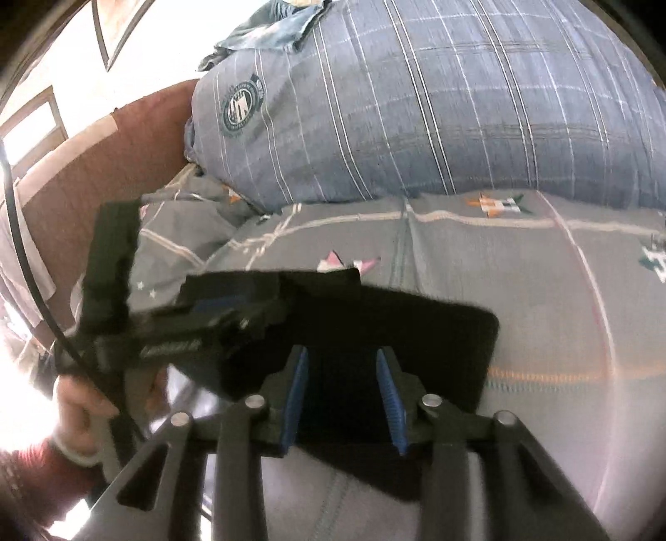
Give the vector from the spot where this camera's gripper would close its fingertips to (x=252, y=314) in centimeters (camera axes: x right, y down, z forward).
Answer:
(-5.8, -1.8, 3.1)

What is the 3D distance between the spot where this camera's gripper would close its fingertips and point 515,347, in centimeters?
12.7

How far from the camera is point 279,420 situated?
7.1 centimetres

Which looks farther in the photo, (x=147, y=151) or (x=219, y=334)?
(x=147, y=151)

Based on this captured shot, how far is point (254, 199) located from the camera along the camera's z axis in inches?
21.40

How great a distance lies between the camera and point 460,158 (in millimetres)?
335

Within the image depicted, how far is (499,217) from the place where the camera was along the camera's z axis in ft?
0.878

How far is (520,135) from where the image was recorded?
264 millimetres

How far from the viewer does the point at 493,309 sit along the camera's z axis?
0.576 ft

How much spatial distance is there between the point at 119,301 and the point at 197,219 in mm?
442

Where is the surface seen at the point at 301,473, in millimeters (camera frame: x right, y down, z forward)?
(-26, 133, 144)

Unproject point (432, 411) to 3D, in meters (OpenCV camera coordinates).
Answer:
(0.030, 0.040, 0.071)

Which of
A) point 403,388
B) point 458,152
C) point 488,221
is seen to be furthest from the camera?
point 458,152

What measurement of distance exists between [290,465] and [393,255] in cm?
22.2

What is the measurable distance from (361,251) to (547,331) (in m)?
0.214

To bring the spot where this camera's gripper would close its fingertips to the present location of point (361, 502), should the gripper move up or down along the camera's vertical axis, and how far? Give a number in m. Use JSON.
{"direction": "down", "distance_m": 0.102}

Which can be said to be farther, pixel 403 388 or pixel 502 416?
pixel 403 388

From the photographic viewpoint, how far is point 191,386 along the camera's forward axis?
0.233 meters

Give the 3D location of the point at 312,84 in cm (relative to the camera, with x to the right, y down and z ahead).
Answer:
(-5.0, -37.4, 36.7)

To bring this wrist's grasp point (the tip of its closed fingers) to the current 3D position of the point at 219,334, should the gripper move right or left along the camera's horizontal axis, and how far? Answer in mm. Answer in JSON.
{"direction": "left", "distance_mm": 66}

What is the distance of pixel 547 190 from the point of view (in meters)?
0.289

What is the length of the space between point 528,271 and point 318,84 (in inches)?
17.69

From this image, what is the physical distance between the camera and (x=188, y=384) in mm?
237

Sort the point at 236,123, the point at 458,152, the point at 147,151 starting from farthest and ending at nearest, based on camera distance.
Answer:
the point at 147,151, the point at 236,123, the point at 458,152

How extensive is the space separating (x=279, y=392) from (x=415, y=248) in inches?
8.24

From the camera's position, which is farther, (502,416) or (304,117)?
(304,117)

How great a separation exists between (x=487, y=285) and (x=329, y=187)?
35.3 centimetres
